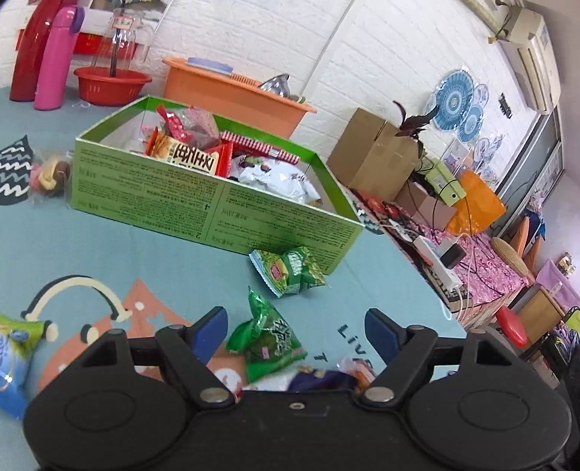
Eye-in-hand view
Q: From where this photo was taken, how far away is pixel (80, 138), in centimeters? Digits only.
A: 16.7
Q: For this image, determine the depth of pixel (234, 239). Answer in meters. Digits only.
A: 0.248
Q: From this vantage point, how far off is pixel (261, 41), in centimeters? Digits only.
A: 59.2
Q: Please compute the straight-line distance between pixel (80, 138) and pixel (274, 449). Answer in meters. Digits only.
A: 0.238
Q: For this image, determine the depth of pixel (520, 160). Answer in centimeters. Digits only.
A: 151.4
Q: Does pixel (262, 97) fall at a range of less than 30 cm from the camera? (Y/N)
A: N
